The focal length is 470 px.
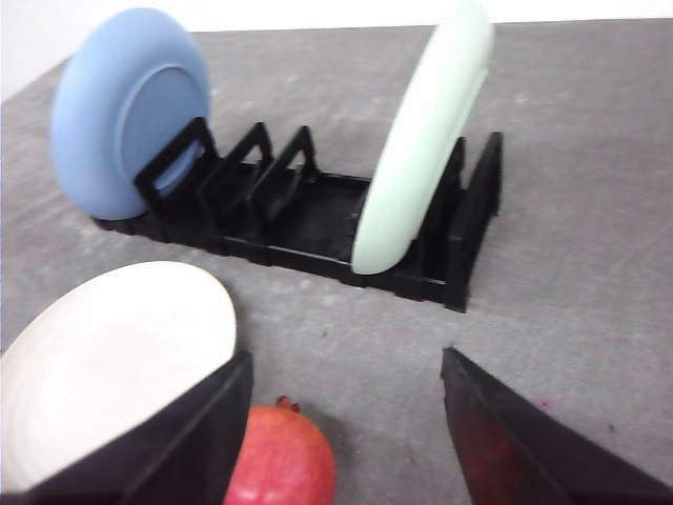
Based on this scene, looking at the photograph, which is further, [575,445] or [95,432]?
[95,432]

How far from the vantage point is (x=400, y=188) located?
0.257 m

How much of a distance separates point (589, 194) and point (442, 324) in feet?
0.590

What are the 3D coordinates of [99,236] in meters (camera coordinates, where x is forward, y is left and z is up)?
(0.510, 0.263, 0.016)

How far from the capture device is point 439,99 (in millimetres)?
241

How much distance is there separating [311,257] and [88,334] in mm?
206

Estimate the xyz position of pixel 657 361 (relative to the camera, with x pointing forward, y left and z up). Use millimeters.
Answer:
(300, -196, -69)

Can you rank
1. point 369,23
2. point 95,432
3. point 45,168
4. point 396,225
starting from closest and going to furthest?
point 396,225, point 95,432, point 45,168, point 369,23

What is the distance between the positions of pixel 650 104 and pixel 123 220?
1.764 ft

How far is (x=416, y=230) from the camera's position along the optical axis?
30.7 cm

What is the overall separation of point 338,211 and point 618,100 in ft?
1.012

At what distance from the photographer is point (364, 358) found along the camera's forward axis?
344 millimetres

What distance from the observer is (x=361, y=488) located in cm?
28.6

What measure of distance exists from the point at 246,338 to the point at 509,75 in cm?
42.3

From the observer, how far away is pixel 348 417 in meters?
0.318

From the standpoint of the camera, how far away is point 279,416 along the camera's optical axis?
26.0 cm

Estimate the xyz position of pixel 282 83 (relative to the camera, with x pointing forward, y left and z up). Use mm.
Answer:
(662, 88, 233)

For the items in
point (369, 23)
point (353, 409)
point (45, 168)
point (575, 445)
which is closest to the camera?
point (575, 445)

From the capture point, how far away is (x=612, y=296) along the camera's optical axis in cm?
33.7

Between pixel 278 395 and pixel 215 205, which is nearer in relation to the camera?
pixel 278 395

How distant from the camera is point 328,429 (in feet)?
1.032

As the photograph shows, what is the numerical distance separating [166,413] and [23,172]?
69.2 cm
